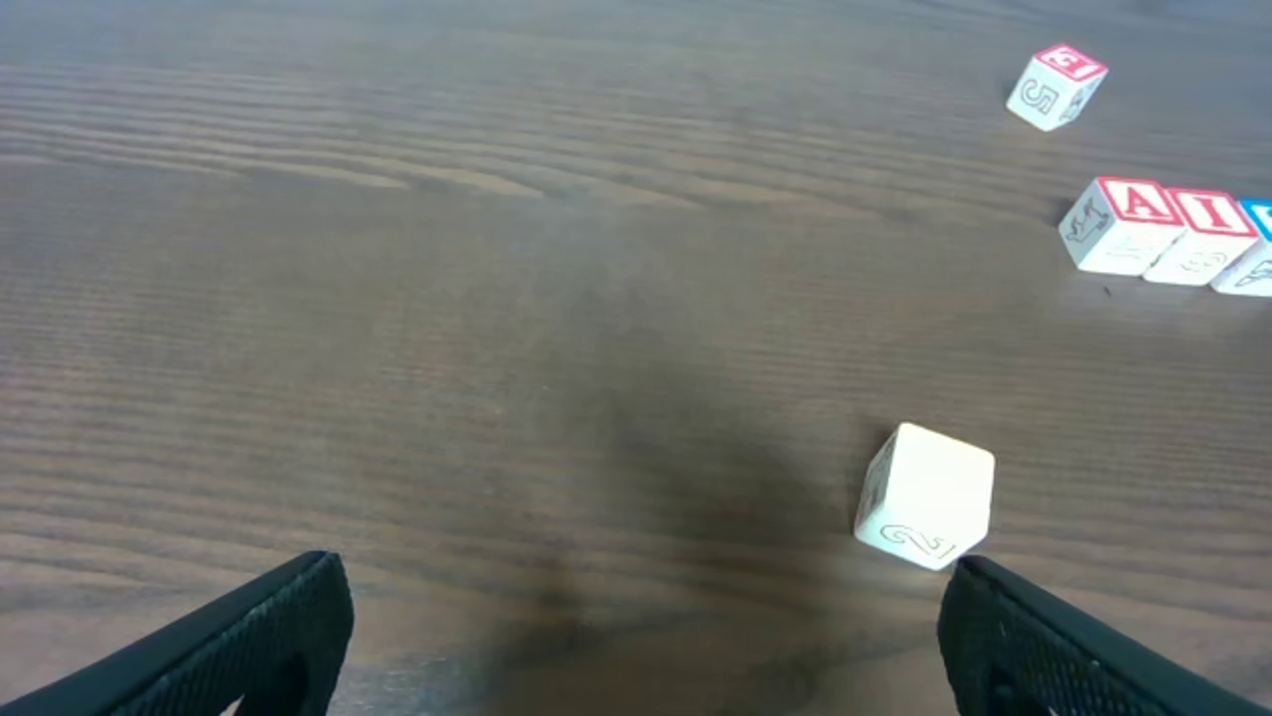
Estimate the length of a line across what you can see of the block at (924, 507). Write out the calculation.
Real size ≈ 4.1 cm
Edges: (906, 560), (949, 438)
Apparent size = √((949 − 906)² + (560 − 438)²) = 129 px
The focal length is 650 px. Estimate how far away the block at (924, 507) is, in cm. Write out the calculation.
Distance = focal length × real size / apparent size = 650 × 4.1 / 129 = 20.7 cm
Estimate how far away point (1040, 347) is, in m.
0.26
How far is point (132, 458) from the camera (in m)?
0.21
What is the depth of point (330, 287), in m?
0.26
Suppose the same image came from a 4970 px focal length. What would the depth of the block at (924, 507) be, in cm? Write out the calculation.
Distance = focal length × real size / apparent size = 4970 × 4.1 / 129 = 158.0 cm
